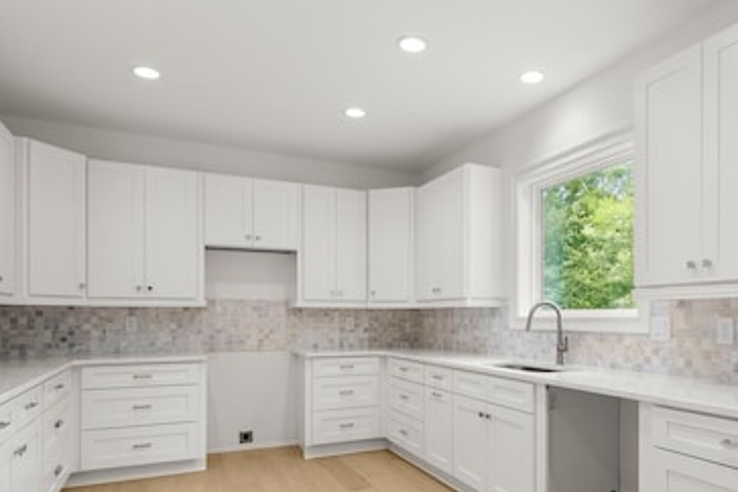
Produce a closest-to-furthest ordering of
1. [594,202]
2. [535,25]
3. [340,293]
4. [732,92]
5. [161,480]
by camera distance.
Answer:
[732,92], [535,25], [594,202], [161,480], [340,293]

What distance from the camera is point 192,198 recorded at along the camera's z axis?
4455mm

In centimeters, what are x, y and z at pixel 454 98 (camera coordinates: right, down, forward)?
(59, -95, 361)

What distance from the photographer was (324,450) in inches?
169

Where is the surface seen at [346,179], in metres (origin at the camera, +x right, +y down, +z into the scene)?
(-0.17, -0.59, 5.25)

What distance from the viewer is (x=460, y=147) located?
4.63 metres

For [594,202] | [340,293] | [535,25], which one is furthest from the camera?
[340,293]

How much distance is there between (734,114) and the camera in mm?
1901

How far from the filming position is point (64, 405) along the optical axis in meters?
3.48

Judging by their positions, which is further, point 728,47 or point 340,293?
point 340,293

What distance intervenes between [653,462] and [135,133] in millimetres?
4348

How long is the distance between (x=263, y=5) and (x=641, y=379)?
2484 mm

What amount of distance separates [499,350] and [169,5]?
9.43ft

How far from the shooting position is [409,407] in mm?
3934

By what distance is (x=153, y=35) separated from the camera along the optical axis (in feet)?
9.96

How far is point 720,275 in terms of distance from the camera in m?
1.88

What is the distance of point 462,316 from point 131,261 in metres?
2.57

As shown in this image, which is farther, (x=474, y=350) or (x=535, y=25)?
(x=474, y=350)

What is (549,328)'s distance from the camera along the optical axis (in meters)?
3.32

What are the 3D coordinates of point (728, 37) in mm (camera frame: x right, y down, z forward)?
(1386, -795, 1961)

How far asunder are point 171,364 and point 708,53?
3.76m

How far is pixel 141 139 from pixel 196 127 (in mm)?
562

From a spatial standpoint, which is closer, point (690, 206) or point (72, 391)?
point (690, 206)
